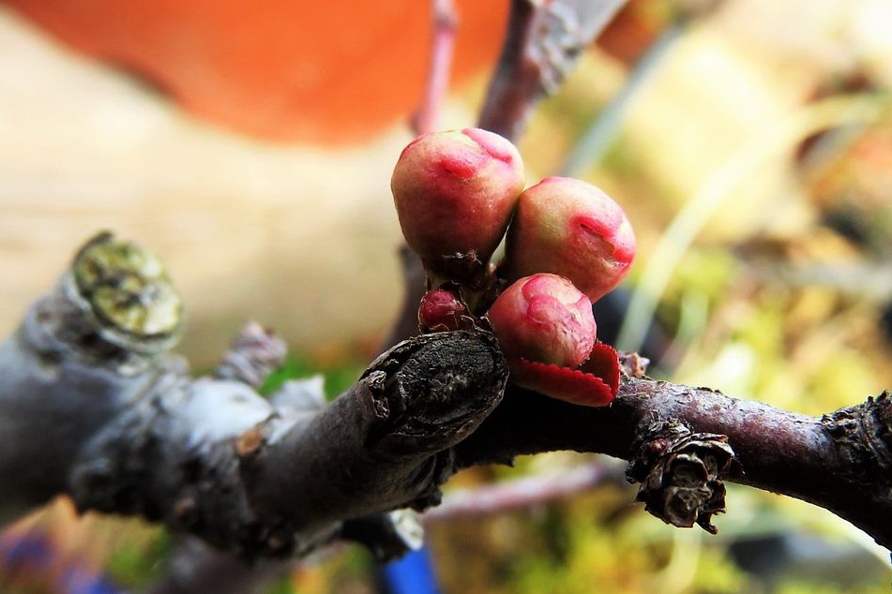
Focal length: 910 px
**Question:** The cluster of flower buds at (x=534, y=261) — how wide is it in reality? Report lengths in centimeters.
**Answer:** Maybe 1.2 cm.

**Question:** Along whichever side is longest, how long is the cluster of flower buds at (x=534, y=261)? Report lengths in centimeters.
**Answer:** Around 1.8 cm, longest side.

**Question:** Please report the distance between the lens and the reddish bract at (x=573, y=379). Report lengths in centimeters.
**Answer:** The depth is 4.7 cm.

